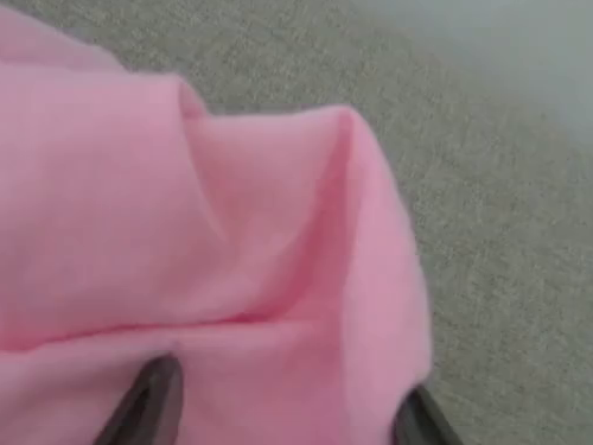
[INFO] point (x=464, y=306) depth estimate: 18.1 cm.
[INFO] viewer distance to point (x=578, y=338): 19.5 cm.
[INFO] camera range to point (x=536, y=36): 29.4 cm.
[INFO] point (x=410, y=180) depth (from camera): 20.0 cm.
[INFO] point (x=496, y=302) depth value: 18.8 cm.
